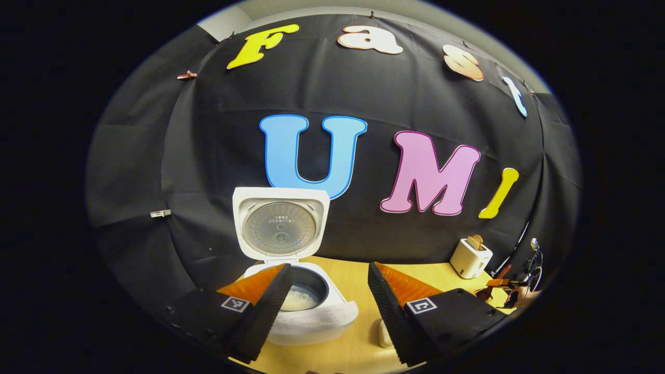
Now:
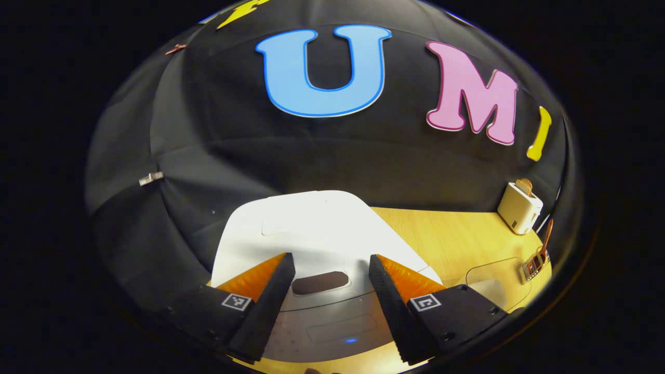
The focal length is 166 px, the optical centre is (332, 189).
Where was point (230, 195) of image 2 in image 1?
[224, 238]
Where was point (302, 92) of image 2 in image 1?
[292, 180]
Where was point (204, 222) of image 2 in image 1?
[201, 255]
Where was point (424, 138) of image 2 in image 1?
[378, 217]
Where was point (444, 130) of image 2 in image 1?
[393, 213]
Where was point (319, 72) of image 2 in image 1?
[306, 163]
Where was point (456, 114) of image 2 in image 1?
[405, 199]
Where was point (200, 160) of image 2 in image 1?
[203, 207]
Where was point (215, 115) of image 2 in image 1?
[222, 175]
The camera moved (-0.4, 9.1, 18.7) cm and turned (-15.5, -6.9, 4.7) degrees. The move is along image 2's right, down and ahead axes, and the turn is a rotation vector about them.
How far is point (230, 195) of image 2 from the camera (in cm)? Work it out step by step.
Match in image 1: (224, 238)
Lens distortion: too large to triangulate
Depth: about 59.0 cm
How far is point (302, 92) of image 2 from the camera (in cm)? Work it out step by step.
Match in image 1: (292, 180)
Lens distortion: too large to triangulate
Depth: about 32.6 cm
